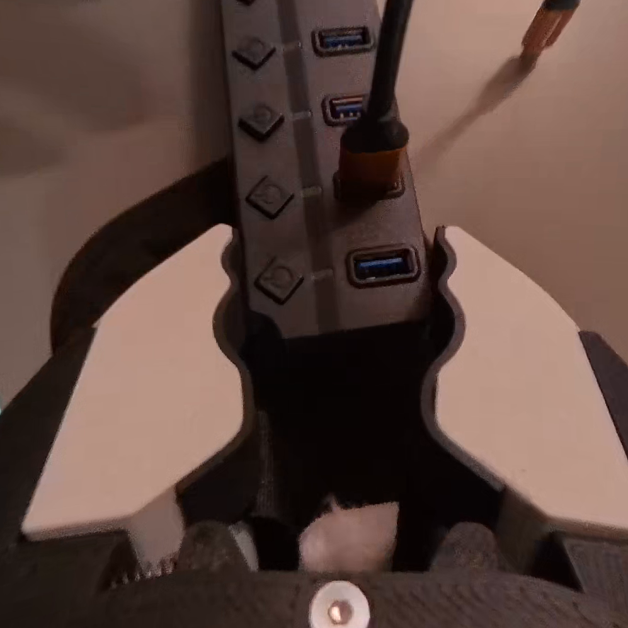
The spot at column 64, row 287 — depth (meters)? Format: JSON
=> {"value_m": 0.170}
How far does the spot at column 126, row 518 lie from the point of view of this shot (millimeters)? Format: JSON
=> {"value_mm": 66}
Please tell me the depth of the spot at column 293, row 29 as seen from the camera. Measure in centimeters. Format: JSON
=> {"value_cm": 13.4}
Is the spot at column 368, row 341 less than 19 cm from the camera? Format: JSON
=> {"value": true}
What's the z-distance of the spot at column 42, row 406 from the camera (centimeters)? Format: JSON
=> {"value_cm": 8.1}
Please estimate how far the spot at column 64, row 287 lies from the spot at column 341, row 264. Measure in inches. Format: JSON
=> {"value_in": 3.9}
